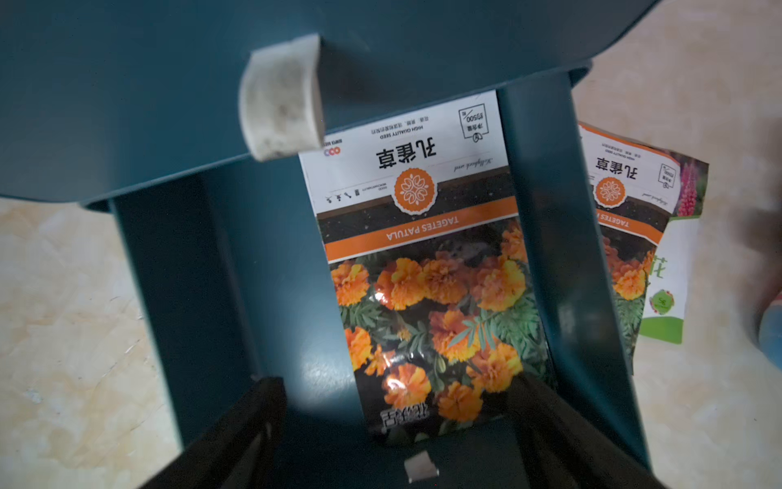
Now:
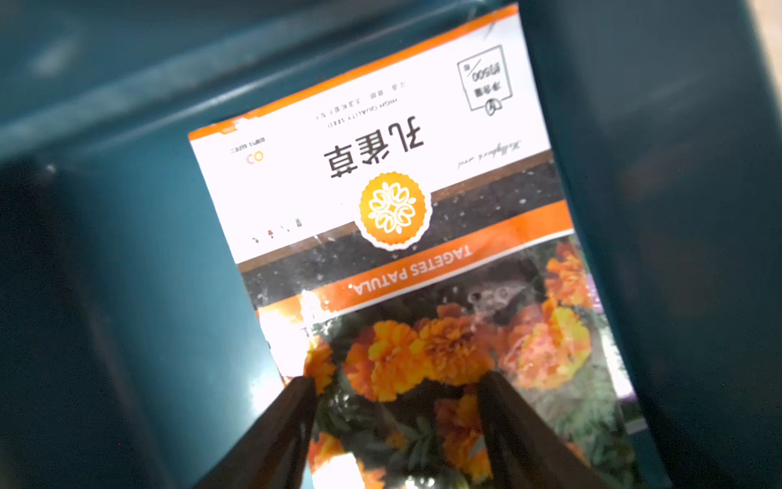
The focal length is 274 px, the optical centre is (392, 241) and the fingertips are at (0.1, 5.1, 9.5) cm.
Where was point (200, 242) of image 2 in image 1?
[291, 200]
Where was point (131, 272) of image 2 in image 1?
[241, 202]
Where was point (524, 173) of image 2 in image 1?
[492, 178]
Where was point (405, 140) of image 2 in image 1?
[425, 151]
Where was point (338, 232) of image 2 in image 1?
[380, 200]
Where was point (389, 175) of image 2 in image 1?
[414, 170]
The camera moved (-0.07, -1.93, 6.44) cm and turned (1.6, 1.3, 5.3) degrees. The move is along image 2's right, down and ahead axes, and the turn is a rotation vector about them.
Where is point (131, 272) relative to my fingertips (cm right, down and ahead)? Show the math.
Same point in image 1: (241, 202)
Lens distortion: small
Corrected for the turn = (241, 202) rotated by (-1.6, -1.3, -5.3) degrees = (231, 224)
Parallax in x = 231 - 131 = 100 px
Pixels from centre = 231 - 392 = -161 px
Depth = (focal length * move right - pixels from centre * move ahead) / parallax = (274 * (-0.07) - (-161) * 6.44) / 100 = (-19.18 - (-1036.84)) / 100 = 1017.66 / 100 = 10.2 cm
Right of the camera = (x - centre x) * depth / focal length = (131 - 392) * 10.2 / 274 = -9.7 cm
Down from the camera = (y - centre y) * depth / focal length = (272 - 241) * 10.2 / 274 = 1.2 cm
Offset = (right, down, depth) - fingertips = (-9.7, 1.2, 10.2) - (0.1, 5.1, 9.5) = (-9.8, -3.9, 0.7) cm
Between the fingers? no
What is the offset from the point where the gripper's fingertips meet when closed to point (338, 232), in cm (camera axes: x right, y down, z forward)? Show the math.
Same point in image 1: (380, 200)
Lens distortion: small, but non-square pixels can throw off triangulation
Estimated depth ~ 9.3 cm
Right of the camera = (x - centre x) * depth / focal length = (338 - 392) * 9.3 / 274 = -1.8 cm
Down from the camera = (y - centre y) * depth / focal length = (232 - 241) * 9.3 / 274 = -0.3 cm
Offset = (right, down, depth) - fingertips = (-1.8, -0.3, 9.3) - (0.1, 5.1, 9.5) = (-1.9, -5.4, -0.2) cm
Between the fingers? no
